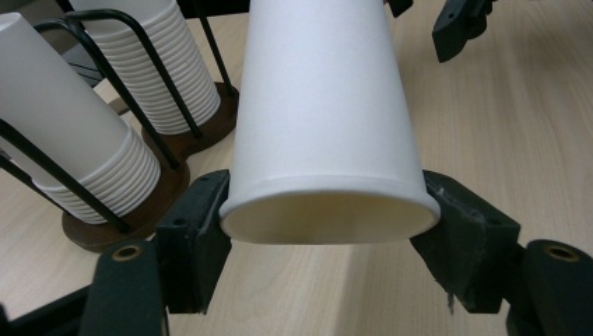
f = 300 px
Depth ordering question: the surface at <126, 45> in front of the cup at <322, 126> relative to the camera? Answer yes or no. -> no
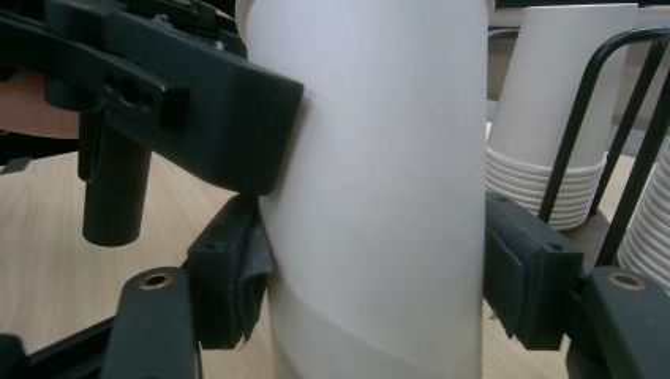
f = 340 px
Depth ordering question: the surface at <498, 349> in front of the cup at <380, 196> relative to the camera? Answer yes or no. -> no
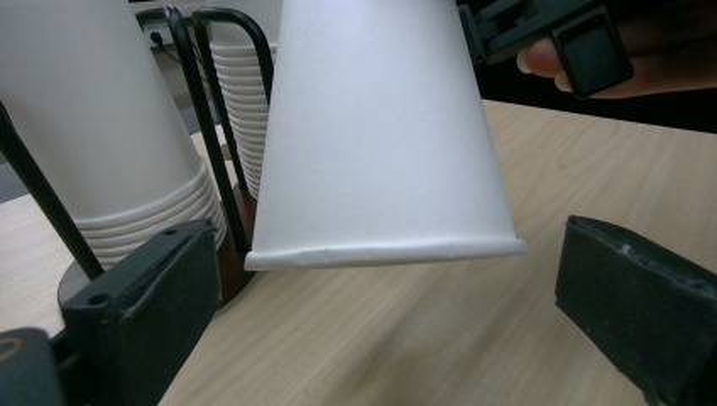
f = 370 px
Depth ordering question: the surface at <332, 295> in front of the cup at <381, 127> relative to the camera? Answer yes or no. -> no
